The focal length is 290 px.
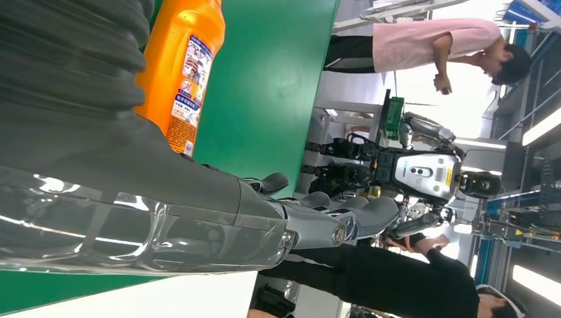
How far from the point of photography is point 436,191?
5.287 ft

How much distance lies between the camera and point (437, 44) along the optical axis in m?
1.658

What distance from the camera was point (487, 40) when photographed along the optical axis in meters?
1.624

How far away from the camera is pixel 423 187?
1.628m

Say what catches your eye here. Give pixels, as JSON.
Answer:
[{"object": "labelled bottle", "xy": [182, 73]}]
